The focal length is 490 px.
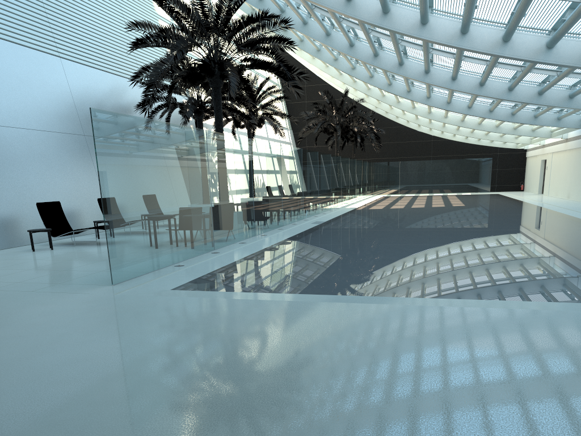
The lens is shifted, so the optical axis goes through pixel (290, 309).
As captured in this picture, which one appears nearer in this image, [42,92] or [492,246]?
[492,246]

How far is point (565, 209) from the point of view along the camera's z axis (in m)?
20.3

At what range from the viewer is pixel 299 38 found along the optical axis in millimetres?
23280

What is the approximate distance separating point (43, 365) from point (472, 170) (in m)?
40.1

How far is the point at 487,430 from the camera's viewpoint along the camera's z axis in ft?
10.1

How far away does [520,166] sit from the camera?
39.3 metres

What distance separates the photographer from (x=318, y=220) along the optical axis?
62.4 ft

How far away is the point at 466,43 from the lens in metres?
11.5

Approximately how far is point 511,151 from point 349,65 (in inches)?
848

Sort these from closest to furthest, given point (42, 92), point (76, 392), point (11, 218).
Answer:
point (76, 392)
point (11, 218)
point (42, 92)

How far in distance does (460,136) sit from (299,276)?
3633 cm

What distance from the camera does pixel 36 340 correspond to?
519cm

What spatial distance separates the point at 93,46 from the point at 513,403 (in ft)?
66.0

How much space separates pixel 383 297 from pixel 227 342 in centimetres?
266

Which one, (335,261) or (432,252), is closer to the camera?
(335,261)

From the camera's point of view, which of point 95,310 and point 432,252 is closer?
point 95,310

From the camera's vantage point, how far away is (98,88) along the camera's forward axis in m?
18.1

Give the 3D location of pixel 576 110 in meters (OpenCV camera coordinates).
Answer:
(10.97, -7.63, 18.97)

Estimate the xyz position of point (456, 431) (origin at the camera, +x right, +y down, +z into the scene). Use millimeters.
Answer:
(1032, 756, 3077)

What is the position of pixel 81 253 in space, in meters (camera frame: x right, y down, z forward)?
(-4.96, -1.34, 11.74)

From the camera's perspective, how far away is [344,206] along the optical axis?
27252mm

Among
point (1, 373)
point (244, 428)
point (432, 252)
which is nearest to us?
point (244, 428)

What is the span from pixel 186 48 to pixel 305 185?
8.26 m
